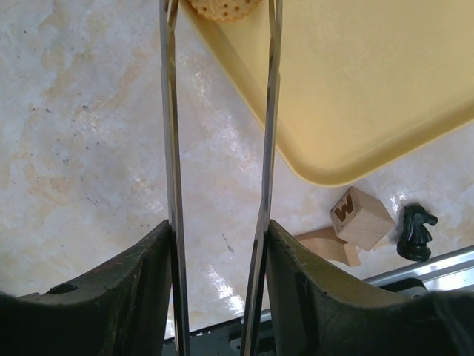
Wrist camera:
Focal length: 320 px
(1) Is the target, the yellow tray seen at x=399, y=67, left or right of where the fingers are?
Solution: Right.
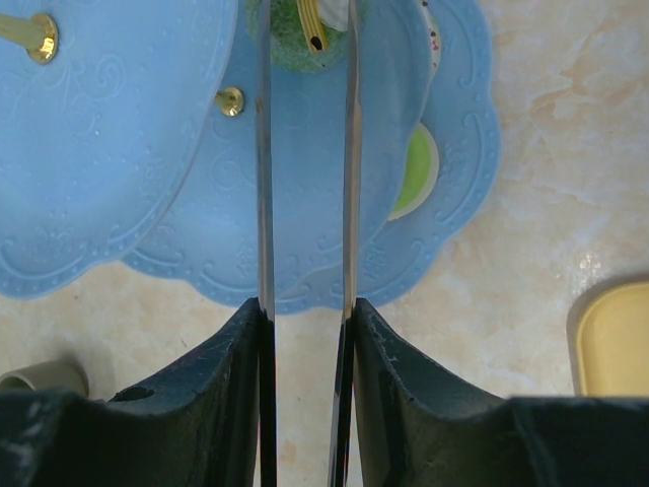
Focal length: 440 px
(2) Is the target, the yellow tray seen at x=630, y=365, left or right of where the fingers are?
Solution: Right.
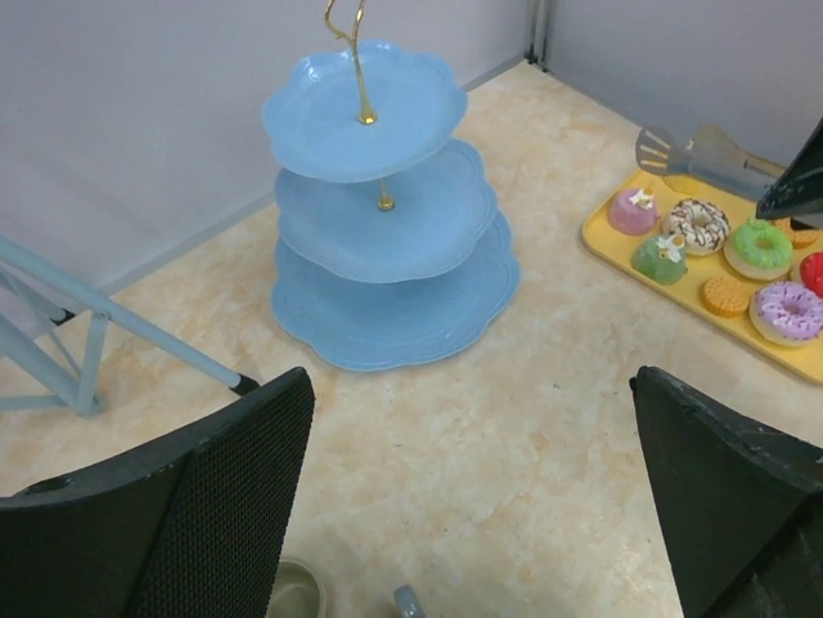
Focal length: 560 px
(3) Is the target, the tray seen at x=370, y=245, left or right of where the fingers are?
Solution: Left.
